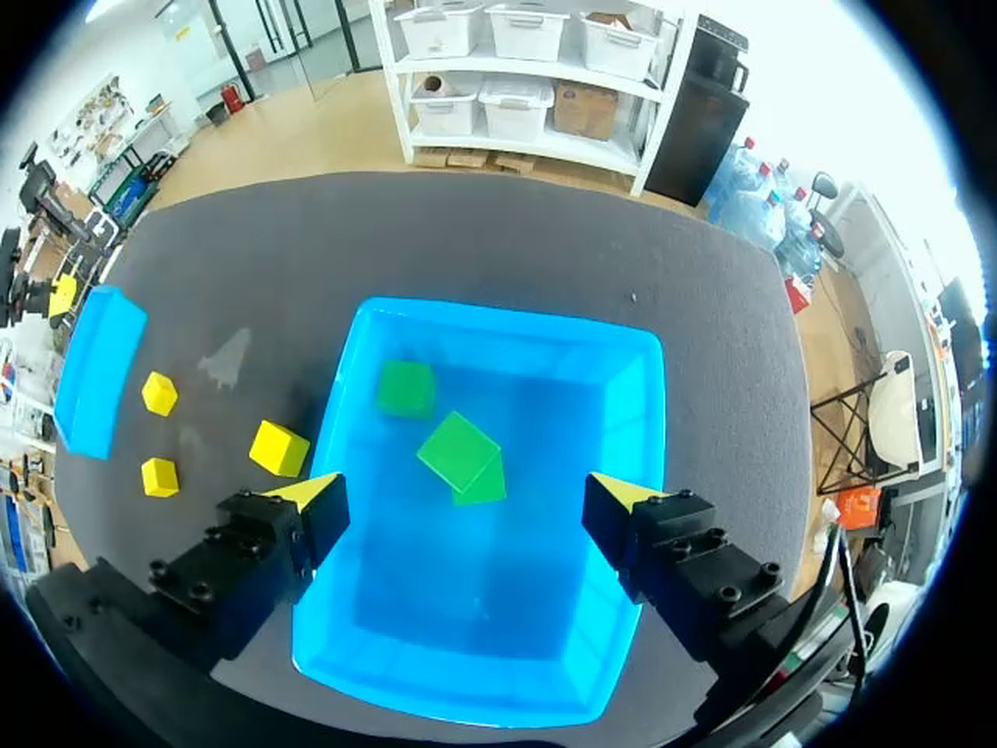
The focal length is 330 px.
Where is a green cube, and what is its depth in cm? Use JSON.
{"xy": [458, 452], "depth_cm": 14.9}
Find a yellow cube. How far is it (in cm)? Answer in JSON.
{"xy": [278, 451], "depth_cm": 18.8}
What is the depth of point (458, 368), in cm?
22.6
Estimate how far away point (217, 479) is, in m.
0.209
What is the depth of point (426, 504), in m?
0.197
